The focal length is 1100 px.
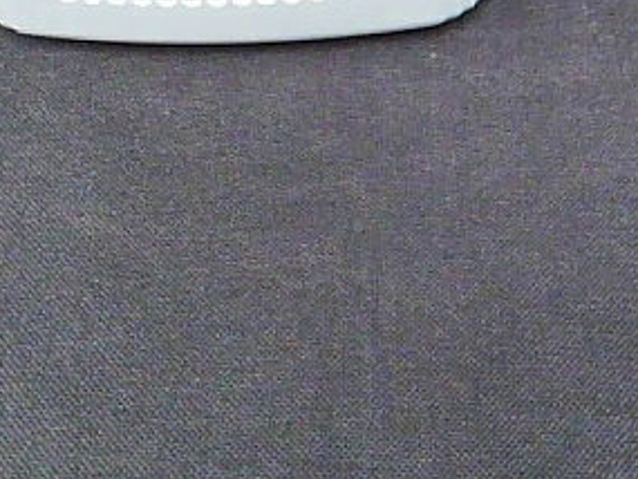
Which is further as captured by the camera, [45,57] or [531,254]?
[45,57]

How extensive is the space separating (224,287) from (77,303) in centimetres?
5.3

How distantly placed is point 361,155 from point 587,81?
0.323 feet

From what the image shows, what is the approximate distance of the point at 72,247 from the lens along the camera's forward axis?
43.3cm

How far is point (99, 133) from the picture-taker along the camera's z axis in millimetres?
459

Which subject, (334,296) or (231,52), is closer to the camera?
(334,296)

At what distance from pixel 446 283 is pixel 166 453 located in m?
0.111

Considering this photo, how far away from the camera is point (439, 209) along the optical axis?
1.382 feet

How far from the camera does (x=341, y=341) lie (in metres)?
0.398

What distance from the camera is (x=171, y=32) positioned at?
46.5 centimetres

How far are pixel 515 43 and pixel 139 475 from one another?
22.4 cm

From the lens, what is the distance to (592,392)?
1.236 feet

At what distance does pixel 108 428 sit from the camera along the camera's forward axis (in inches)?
15.46

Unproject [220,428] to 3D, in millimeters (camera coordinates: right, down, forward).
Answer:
(-32, 62, 387)

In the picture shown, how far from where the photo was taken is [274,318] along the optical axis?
0.406 metres

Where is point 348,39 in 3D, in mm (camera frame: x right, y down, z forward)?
(12, -86, 471)

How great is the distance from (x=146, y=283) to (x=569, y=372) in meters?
0.156

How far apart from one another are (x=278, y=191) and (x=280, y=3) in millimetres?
78

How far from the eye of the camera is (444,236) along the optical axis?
416 mm

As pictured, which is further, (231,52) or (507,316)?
(231,52)

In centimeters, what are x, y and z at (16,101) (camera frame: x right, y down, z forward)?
(-12.6, -5.8, 47.4)
